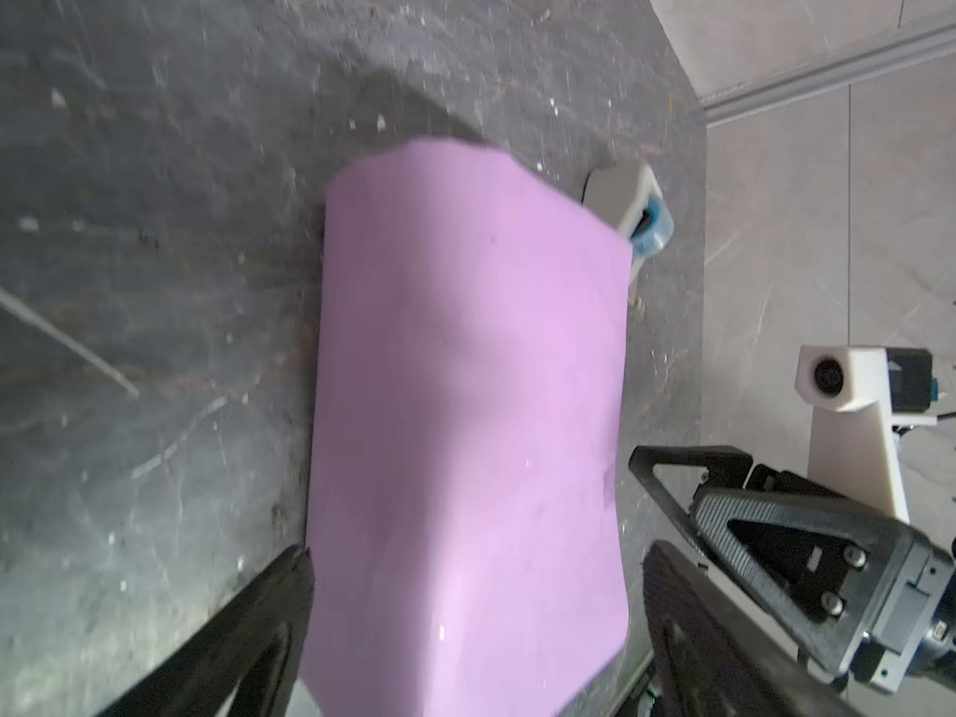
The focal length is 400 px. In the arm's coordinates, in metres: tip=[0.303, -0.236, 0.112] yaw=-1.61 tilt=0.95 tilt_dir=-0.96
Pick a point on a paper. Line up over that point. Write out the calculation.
Paper: at (466, 404)
Spot straight below the gripper: (324, 502)
Offset right in the picture ≈ 0.022 m
Offset up in the picture ≈ 0.034 m
Picture right, in the arm's axes = (cos(yaw), sin(yaw)) = (cos(-1.61), sin(-1.61)) = (-0.039, -0.999)
Picture up, in the arm's axes = (-sin(yaw), cos(yaw)) = (0.999, -0.039)
Move = offset right × picture right + offset up × picture up = 0.022 × (-0.039, -0.999) + 0.034 × (0.999, -0.039) = (0.033, -0.023) m
New position = tip + move = (0.303, -0.236) + (0.033, -0.023) = (0.336, -0.259) m
Distance to move = √(0.033² + (-0.023)²) = 0.040 m
Already lined up (within 0.02 m)? 0.040 ≥ 0.02, so no
